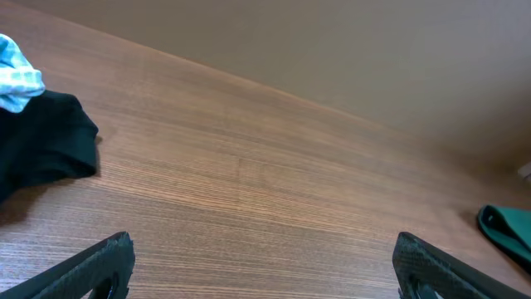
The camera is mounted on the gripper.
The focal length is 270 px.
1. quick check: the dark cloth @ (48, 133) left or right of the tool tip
Left
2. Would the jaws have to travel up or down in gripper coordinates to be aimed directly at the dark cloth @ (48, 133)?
Down
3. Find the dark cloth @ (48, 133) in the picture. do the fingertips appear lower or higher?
Lower
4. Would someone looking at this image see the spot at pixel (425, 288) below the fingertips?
Yes
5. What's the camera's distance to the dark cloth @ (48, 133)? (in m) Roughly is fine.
~0.25 m
